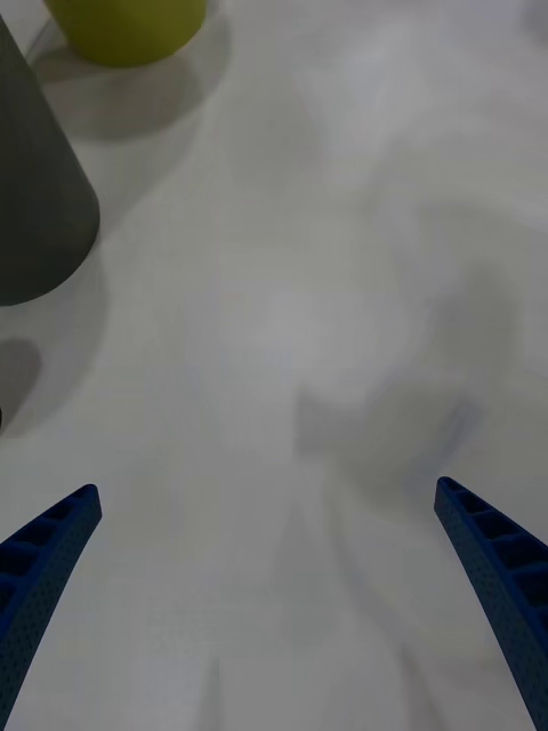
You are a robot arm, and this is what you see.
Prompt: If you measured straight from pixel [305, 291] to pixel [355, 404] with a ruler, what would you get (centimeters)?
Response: I'd say 10.0cm.

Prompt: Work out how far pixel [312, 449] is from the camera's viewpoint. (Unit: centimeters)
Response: Around 32.2cm.

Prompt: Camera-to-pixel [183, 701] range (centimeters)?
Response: That's 28.2cm.

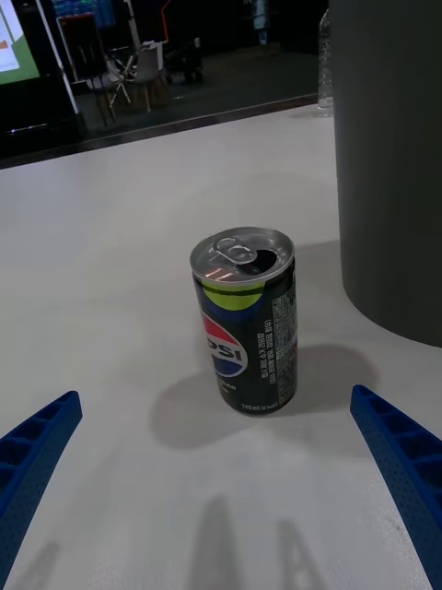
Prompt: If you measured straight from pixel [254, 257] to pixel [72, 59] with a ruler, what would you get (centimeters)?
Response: I'd say 451.9cm.

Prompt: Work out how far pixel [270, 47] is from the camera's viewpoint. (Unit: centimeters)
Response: Around 493.4cm.

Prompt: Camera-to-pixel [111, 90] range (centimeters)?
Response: That's 397.1cm.

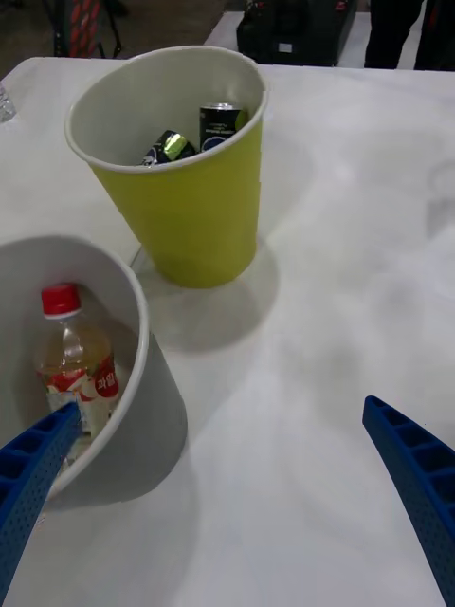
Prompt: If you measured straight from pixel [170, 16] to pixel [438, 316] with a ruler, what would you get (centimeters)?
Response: I'd say 339.9cm.

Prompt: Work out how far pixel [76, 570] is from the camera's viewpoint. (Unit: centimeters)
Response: Around 37.2cm.

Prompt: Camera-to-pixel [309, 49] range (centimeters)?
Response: That's 207.5cm.

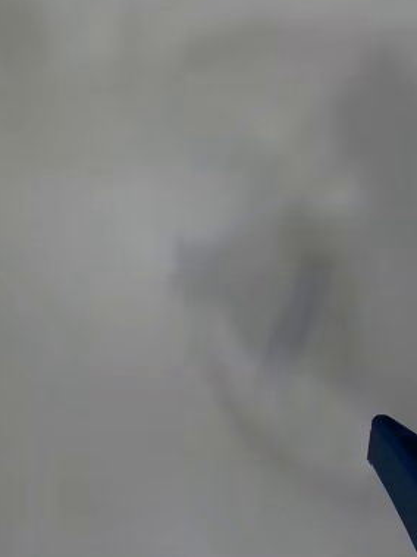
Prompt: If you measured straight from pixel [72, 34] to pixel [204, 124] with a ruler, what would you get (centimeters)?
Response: I'd say 12.5cm.

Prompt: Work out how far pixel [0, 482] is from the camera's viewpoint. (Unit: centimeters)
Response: Around 33.5cm.

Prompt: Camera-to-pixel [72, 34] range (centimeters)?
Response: That's 40.7cm.

